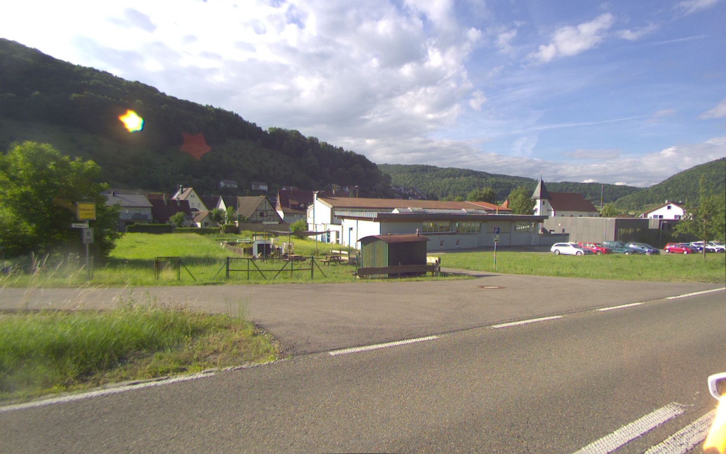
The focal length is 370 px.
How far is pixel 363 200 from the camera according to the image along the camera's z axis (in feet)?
232

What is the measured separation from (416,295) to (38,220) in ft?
92.3

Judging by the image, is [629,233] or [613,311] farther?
[629,233]

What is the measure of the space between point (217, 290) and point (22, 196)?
2445cm

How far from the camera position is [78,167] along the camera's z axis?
3010 cm

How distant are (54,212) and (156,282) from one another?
19.2m

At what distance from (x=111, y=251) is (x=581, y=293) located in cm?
3876

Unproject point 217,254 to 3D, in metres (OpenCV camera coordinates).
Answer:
(-12.51, 1.96, 31.50)

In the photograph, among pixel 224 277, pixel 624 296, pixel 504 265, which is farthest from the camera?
pixel 504 265

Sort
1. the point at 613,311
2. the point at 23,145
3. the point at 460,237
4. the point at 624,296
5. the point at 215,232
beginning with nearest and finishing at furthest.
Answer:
1. the point at 613,311
2. the point at 624,296
3. the point at 23,145
4. the point at 460,237
5. the point at 215,232

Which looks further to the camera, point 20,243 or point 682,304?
point 20,243

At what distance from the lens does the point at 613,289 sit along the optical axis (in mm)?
9841

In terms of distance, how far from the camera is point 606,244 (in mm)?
50184

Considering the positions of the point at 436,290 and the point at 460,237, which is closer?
the point at 436,290

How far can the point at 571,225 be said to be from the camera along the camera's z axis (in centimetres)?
7536

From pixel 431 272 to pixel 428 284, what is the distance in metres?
5.86

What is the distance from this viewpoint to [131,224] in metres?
66.1

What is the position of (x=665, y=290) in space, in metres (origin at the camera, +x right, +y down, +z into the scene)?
(7.93, 1.54, 9.84)

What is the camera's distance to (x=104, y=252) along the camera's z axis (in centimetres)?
2998

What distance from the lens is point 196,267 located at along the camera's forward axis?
19767 mm

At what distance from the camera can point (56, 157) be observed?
2787 centimetres

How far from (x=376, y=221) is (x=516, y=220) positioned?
2587 cm

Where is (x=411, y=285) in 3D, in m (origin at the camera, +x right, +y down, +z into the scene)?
(1.45, 1.68, 11.63)
